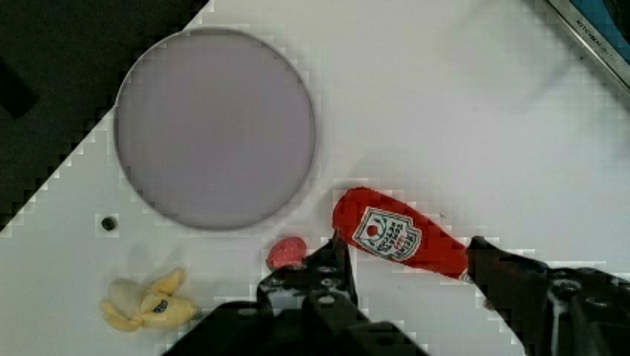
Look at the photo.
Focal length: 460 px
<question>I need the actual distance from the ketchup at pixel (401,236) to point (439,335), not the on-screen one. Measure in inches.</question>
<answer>Straight-line distance, the ketchup at pixel (401,236) to point (439,335): 6.1in.</answer>
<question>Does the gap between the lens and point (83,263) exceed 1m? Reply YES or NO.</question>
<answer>NO</answer>
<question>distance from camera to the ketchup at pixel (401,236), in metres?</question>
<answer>The ketchup at pixel (401,236) lies at roughly 0.524m from the camera.</answer>
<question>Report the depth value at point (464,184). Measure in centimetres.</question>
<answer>Seen from the camera, point (464,184) lies at a depth of 57.9cm.</answer>
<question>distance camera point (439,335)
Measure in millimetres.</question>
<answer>Point (439,335) has a depth from the camera of 579mm.</answer>
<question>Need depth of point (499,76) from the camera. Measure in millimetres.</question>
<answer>The range from the camera to point (499,76) is 588mm.</answer>
